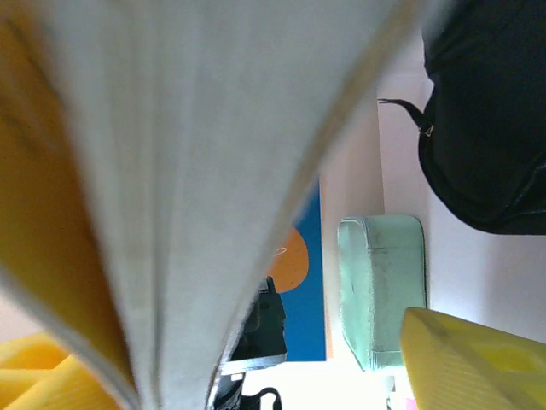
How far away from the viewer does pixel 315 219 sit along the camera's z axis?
75.3 centimetres

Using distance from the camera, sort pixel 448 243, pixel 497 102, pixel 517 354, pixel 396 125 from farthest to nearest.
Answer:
1. pixel 396 125
2. pixel 448 243
3. pixel 497 102
4. pixel 517 354

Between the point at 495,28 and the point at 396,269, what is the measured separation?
355mm

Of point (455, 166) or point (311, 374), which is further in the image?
point (311, 374)

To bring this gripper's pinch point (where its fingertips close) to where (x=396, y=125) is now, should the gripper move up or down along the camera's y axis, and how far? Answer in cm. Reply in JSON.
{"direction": "up", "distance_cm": 18.3}

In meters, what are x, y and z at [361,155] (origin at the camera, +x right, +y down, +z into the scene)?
(0.205, -0.114, 0.764)

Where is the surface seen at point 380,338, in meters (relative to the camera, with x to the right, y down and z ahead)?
(0.163, 0.200, 0.499)

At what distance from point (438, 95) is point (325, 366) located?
606mm

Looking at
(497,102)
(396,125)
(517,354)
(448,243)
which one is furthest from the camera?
(396,125)

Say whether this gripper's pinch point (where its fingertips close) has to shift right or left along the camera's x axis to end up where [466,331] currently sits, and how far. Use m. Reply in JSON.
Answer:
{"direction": "right", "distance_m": 0.043}

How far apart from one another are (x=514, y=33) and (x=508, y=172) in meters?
0.09

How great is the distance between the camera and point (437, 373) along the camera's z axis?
7.2 cm

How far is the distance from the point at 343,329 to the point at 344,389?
170 millimetres

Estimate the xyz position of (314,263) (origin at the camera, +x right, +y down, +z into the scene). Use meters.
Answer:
(0.095, 0.129, 0.741)

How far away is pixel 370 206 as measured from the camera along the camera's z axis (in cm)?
74.8

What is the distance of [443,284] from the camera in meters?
0.46

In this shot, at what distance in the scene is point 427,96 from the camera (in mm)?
488

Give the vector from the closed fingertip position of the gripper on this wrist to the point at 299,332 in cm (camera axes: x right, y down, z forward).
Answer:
(6.0, 24.1, 62.5)

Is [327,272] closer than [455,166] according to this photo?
No

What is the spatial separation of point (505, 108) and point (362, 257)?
1.158ft

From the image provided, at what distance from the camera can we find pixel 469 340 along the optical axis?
0.07m

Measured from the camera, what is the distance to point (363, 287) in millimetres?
537

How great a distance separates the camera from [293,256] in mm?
742

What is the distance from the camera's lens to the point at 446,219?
1.448ft

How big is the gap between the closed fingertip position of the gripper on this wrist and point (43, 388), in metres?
0.06

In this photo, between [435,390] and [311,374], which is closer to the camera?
[435,390]

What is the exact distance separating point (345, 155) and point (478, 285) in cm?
44.6
